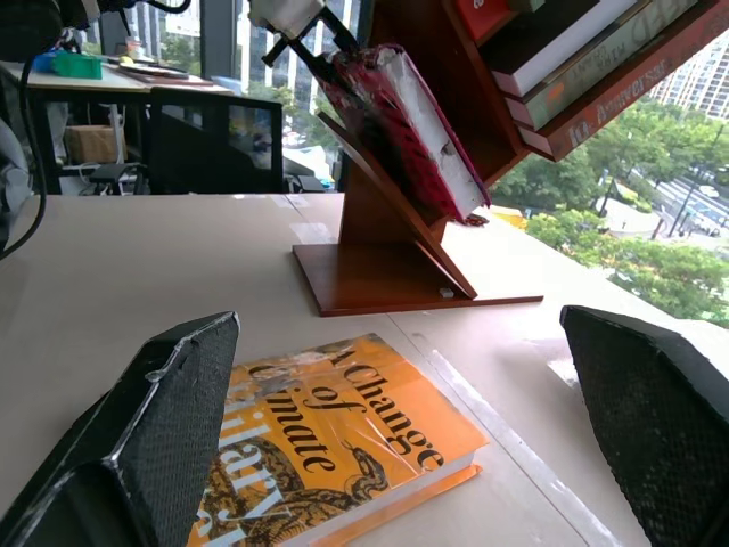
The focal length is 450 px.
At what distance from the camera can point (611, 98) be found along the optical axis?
38.0 centimetres

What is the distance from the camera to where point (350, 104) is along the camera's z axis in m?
0.432

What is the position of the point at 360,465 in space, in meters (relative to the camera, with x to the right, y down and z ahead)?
(0.001, 0.115, 0.266)

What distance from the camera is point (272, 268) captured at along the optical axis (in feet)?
1.772

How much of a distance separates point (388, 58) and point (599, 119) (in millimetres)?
205

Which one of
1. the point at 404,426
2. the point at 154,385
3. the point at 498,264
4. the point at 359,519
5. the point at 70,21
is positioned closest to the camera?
the point at 154,385

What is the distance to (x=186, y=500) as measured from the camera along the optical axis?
7.1 centimetres

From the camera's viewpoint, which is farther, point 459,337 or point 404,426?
point 459,337

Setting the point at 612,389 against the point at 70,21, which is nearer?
the point at 612,389

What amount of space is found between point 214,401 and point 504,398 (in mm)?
339

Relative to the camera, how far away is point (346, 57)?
373 millimetres

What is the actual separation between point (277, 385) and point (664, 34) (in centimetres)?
42.7

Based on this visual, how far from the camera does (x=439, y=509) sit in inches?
10.88

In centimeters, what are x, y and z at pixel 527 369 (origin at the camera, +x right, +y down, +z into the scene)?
(15.8, 9.1, 41.7)

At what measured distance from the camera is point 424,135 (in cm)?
35.2

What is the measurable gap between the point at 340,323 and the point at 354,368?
106 millimetres

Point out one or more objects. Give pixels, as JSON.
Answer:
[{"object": "wooden bookshelf", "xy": [386, 246]}]

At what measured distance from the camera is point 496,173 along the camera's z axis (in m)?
0.437
